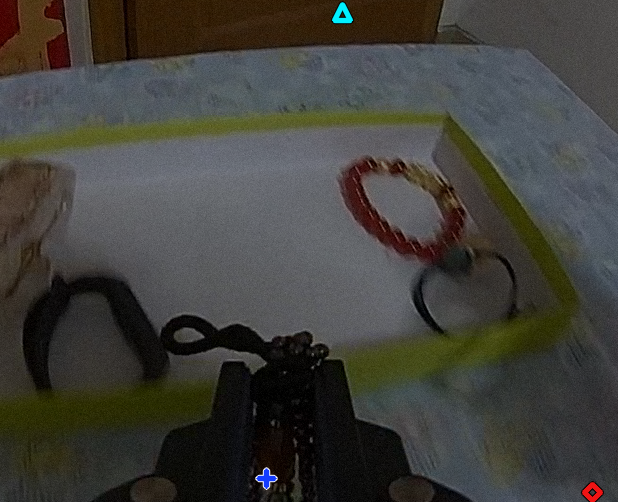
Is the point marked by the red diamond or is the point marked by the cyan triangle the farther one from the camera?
point marked by the cyan triangle
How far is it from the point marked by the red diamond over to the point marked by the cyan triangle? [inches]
46.9
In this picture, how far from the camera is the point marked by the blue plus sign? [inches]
4.5
